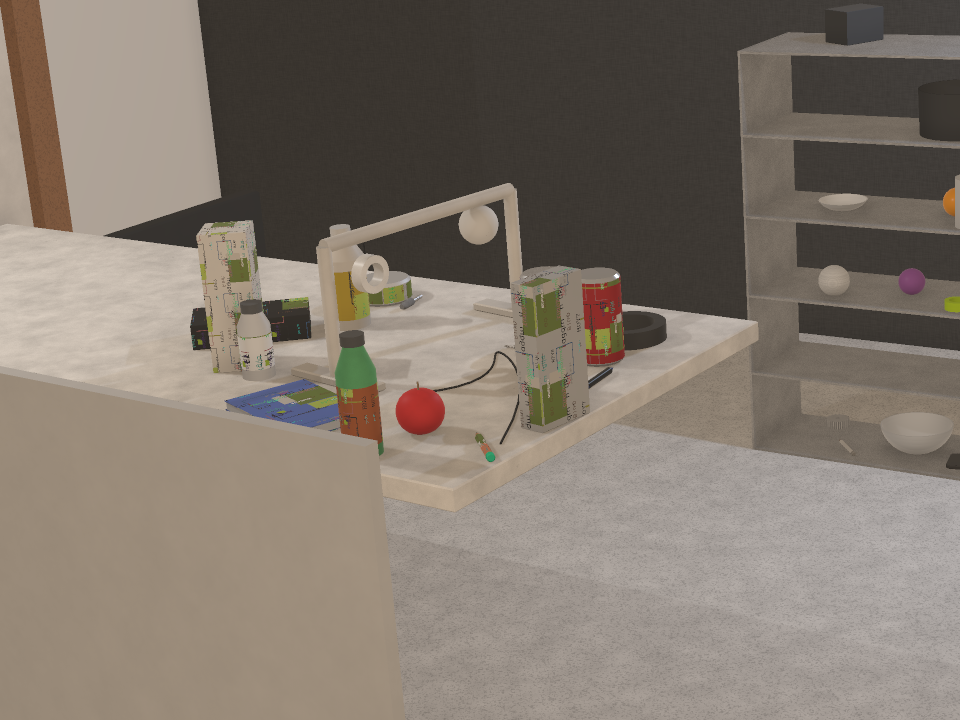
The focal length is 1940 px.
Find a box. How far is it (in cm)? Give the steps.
Location: (550, 348)
Opposite edges: (545, 270), (556, 426)
Size in the image = √((556 − 545)² + (426 − 270)²) = 156 px
Physical size ≈ 19.5 cm
Depth = focal length × physical size / size in the image = 1940 × 19.5 / 156 = 242.5 cm
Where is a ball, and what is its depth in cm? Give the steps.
Location: (478, 225)
Opposite edges: (460, 232), (497, 219)
Size in the image = √((497 − 460)² + (232 − 219)²) = 39 px
Physical size ≈ 5.5 cm
Depth = focal length × physical size / size in the image = 1940 × 5.5 / 39 = 273.6 cm
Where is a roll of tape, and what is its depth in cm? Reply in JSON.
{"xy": [361, 272], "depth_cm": 260.1}
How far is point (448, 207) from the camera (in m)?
2.71
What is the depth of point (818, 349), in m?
4.42
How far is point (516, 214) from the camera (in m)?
2.81
